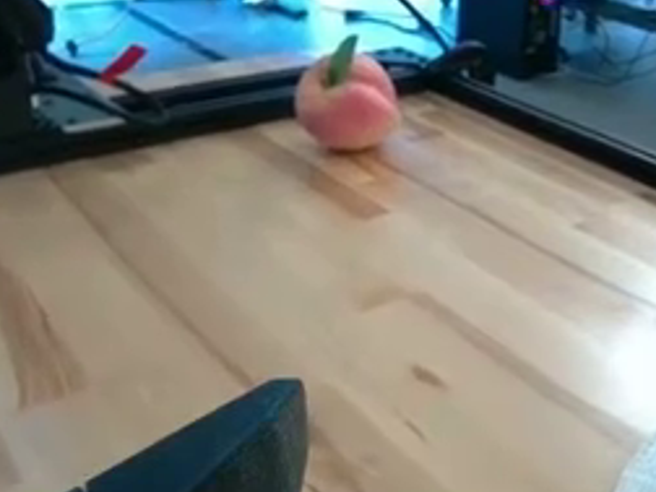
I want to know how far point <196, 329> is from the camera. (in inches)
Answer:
18.5in
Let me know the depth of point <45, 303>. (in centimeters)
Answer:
50.4cm
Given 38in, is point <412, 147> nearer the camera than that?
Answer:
Yes
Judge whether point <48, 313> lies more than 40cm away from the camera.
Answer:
Yes
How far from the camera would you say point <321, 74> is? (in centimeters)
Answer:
67.7cm
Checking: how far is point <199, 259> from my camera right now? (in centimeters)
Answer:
54.1cm
